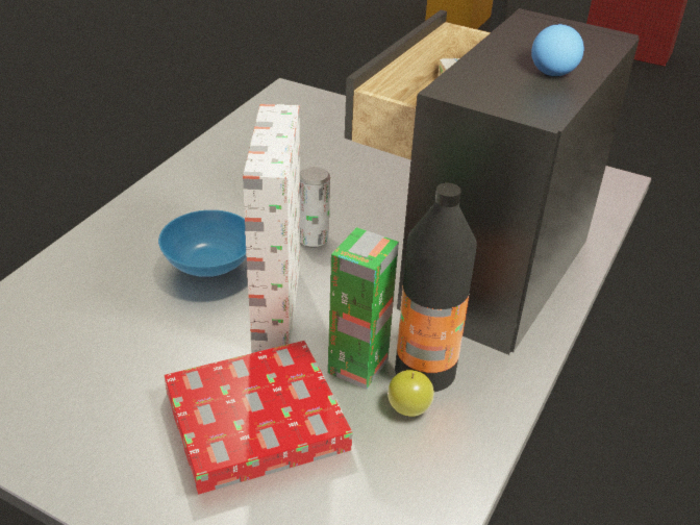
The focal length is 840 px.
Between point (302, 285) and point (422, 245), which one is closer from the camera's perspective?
point (422, 245)

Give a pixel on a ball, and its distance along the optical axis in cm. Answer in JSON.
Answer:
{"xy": [557, 50], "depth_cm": 111.0}

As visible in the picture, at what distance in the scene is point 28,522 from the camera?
2028 mm

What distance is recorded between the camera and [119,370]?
120.3 cm

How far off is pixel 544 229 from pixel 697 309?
1831mm

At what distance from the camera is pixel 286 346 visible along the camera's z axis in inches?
47.31

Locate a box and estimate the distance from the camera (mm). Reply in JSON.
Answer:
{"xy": [255, 416], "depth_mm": 1097}

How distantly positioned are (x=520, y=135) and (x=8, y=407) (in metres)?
0.771

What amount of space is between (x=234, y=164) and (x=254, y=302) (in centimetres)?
53.7

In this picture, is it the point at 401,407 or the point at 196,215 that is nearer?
the point at 401,407

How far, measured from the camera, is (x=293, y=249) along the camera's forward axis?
4.022 feet

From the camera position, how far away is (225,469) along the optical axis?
1.032 metres

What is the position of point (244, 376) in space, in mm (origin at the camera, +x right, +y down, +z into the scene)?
(-145, 156, 1152)

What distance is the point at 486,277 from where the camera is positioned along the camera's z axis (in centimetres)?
120.4

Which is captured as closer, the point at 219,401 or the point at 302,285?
the point at 219,401

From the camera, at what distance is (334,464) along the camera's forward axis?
3.571ft

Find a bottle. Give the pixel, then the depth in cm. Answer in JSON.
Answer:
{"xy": [435, 290], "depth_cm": 107.9}

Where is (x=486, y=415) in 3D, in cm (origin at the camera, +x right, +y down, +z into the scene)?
(18.7, 20.9, 116.6)

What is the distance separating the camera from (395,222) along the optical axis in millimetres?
1517

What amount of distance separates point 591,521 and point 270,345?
1.235 meters
